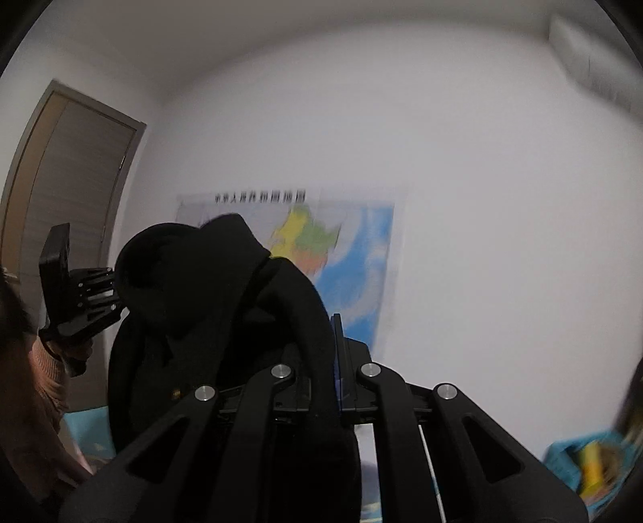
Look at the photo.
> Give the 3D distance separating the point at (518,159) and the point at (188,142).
1.437 m
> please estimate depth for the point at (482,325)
0.499 m
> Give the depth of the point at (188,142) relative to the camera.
1.070 m
